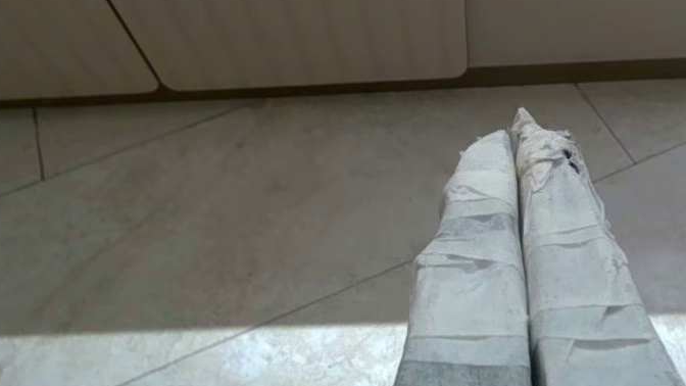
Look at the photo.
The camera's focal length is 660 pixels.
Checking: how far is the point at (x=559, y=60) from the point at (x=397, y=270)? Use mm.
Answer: 364 millimetres.
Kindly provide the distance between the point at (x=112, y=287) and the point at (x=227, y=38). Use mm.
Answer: 344 millimetres.
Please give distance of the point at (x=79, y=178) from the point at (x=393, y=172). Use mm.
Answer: 442 millimetres.
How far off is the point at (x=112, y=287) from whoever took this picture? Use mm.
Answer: 879 millimetres.
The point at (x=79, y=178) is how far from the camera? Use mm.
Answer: 991 millimetres.
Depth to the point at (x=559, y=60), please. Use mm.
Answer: 866 millimetres.
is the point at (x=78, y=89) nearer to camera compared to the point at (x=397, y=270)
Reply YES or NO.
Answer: NO.
